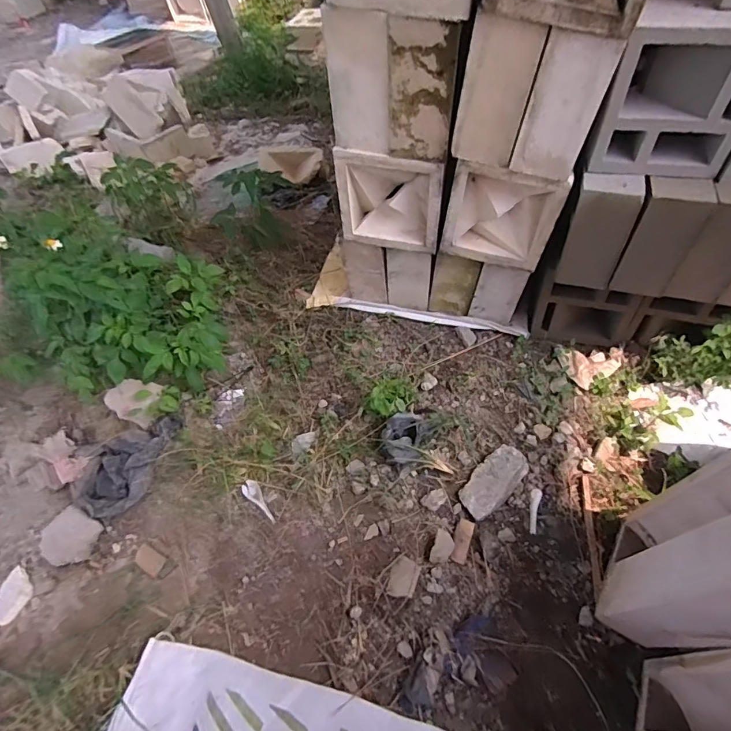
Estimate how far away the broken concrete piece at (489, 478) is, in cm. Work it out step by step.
Edges: (522, 453), (465, 509)
True size parallel to the image plane ≈ 16.1 cm
Size in the image = √((522 − 465)² + (509 − 453)²) = 80 px
Focal length ≈ 440 px
Depth = focal length × true size ÷ size in the image = 440 × 16.1 ÷ 80 = 88.6 cm
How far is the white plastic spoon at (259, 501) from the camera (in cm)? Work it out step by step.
Edges: (250, 479), (272, 523)
True size parallel to the image plane ≈ 10.4 cm
Size in the image = √((272 − 250)² + (523 − 479)²) = 49 px
Depth = focal length × true size ÷ size in the image = 440 × 10.4 ÷ 49 = 93.4 cm
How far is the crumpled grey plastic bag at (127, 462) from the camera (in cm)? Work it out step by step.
Edges: (170, 415), (95, 519)
True size parallel to the image plane ≈ 27.9 cm
Size in the image = √((170 − 95)² + (519 − 415)²) = 128 px
Depth = focal length × true size ÷ size in the image = 440 × 27.9 ÷ 128 = 95.9 cm
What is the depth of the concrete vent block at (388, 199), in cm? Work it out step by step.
Edges: (336, 184), (442, 184)
True size parallel to the image plane ≈ 20.7 cm
Size in the image = 442 − 336 = 106 px
Depth = focal length × true size ÷ size in the image = 440 × 20.7 ÷ 106 = 85.9 cm
